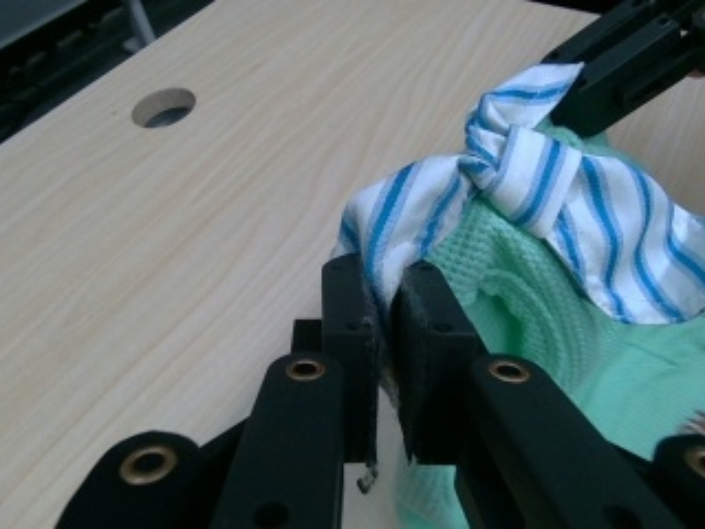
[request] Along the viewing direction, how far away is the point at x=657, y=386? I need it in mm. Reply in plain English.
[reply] Roughly 199mm from the viewpoint.
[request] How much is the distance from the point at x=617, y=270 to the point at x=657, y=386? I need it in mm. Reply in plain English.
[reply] I get 121mm.
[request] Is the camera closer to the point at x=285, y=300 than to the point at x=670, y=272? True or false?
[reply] False.
